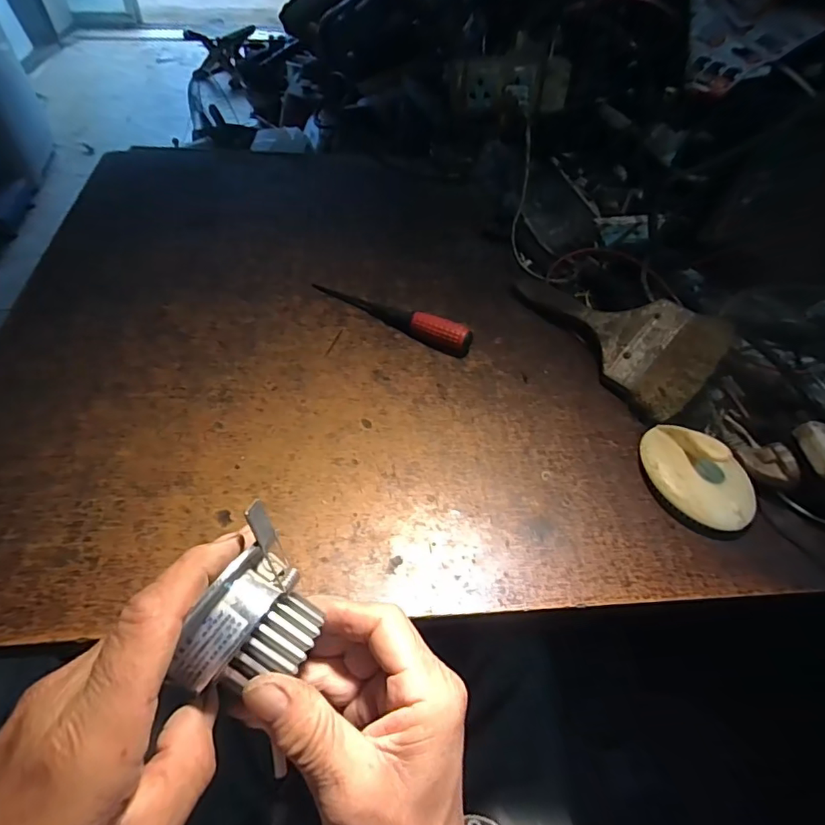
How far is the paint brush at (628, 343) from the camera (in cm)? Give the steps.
Edge pixels: (521, 280), (677, 415)
Actual span parallel to the image plane ~ 19.3 cm
Span in the image = sqrt((677 - 521)**2 + (415 - 280)**2) = 206 px
Focal length ~ 500 px
Depth = focal length * actual span / span in the image = 500 * 19.3 / 206 = 46.8 cm
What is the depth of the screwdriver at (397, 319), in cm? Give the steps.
Edge pixels: (313, 287), (472, 341)
Actual span parallel to the image plane ~ 16.0 cm
Span in the image = sqrt((472 - 313)**2 + (341 - 287)**2) = 168 px
Depth = focal length * actual span / span in the image = 500 * 16.0 / 168 = 47.6 cm
